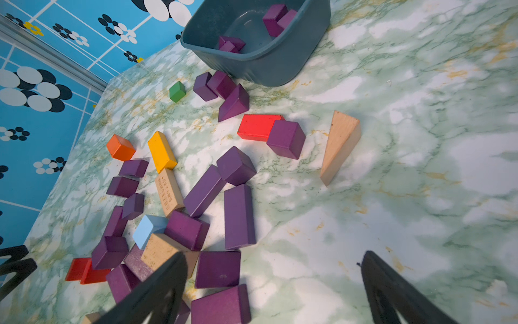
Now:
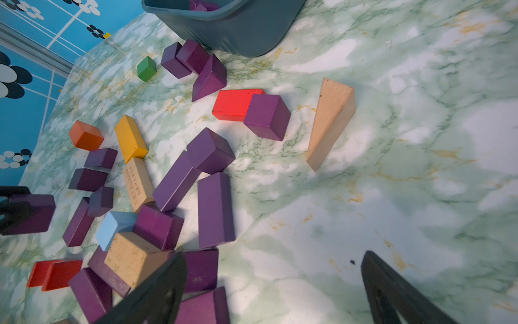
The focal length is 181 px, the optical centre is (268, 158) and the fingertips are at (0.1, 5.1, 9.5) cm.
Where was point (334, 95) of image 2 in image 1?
[343, 125]
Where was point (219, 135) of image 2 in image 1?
[243, 152]
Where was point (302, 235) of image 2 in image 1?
[314, 241]
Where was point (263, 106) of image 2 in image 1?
[283, 130]
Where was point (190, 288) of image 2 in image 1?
[216, 284]
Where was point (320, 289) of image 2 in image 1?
[330, 287]
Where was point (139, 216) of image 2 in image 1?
[170, 220]
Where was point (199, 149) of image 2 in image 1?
[228, 164]
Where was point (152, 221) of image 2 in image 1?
[182, 225]
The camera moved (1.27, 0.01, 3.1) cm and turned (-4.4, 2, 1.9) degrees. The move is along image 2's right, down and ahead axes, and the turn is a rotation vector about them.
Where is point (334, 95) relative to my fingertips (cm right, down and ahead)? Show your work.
Match in image 1: (343, 125)
Lens distortion: small, but non-square pixels can throw off triangulation
Depth by eye ~ 13.1 cm
Right of the camera ~ 4.7 cm
Down from the camera ~ -4.2 cm
From the fingertips = (right, down, depth) - fingertips = (4.7, -4.2, 13.1) - (0.1, 5.1, 9.5) = (4.6, -9.3, 3.6) cm
Between the fingers? no
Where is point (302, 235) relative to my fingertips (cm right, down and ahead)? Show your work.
Match in image 1: (314, 241)
Lens distortion: small, but non-square pixels can throw off triangulation
Depth by eye ~ 14.0 cm
Right of the camera ~ 2.6 cm
Down from the camera ~ 5.6 cm
From the fingertips = (right, down, depth) - fingertips = (2.6, 5.6, 14.0) - (0.1, 5.1, 9.5) = (2.5, 0.5, 4.5) cm
Between the fingers? no
